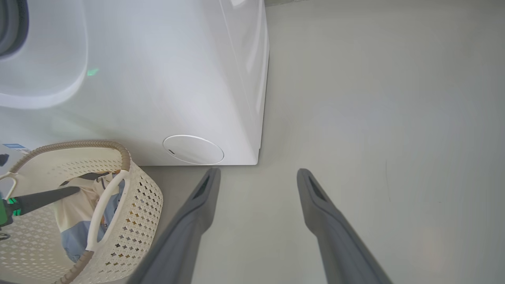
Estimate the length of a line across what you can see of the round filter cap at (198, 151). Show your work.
Actual size: about 10.6 cm
Endpoints: (163, 143), (223, 158)
Size in the image = sqrt((223 - 163)^2 + (158 - 143)^2) = 62 px
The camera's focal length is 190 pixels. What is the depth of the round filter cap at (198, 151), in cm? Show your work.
Depth = focal length * actual size / size in the image = 190 * 10.6 / 62 = 32.5 cm
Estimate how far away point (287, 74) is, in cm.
52.3
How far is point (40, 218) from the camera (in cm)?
37.4
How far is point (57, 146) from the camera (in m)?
0.353
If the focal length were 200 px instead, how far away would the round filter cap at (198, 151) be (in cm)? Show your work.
Depth = focal length * actual size / size in the image = 200 * 10.6 / 62 = 34.2 cm
